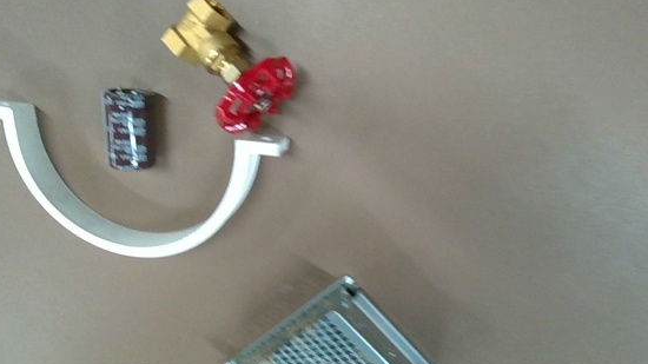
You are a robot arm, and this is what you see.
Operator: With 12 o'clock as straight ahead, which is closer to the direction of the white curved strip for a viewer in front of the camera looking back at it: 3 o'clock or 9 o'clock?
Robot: 3 o'clock
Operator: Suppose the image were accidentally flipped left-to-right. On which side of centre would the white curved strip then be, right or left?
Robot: Right
